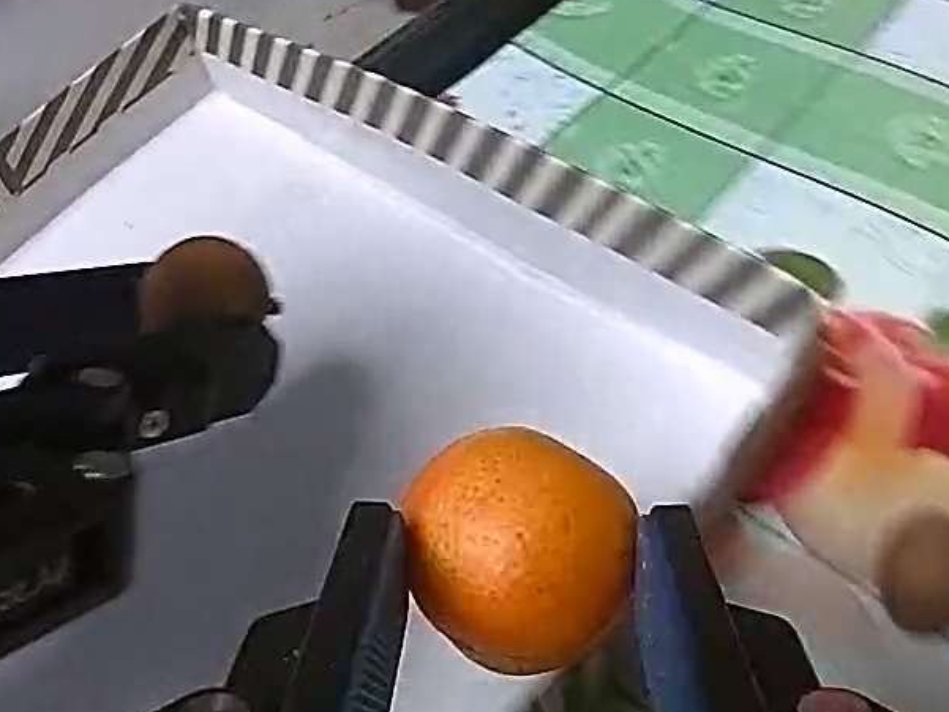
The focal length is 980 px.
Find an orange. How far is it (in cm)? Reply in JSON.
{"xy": [518, 531], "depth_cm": 11.7}
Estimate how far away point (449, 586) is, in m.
0.117
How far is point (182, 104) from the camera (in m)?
0.308
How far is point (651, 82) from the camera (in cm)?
30.4
